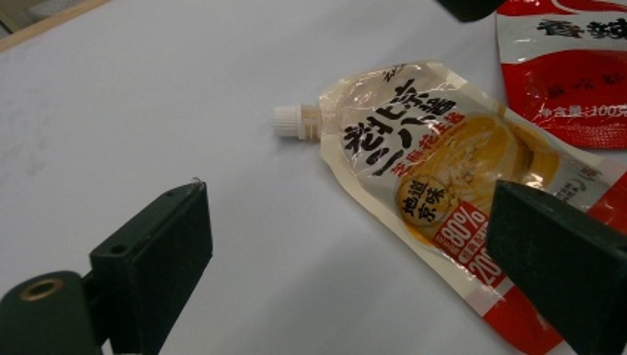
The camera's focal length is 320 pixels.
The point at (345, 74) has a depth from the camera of 22 centimeters.
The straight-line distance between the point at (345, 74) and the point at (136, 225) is 18 centimeters.
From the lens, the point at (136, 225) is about 7 centimeters away.
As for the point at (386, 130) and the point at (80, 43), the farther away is the point at (80, 43).
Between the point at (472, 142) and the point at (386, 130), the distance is 5 centimeters.
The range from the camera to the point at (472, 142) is 15 centimeters.
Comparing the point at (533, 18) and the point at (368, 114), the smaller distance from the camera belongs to the point at (368, 114).
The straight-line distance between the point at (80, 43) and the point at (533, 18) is 37 centimeters.
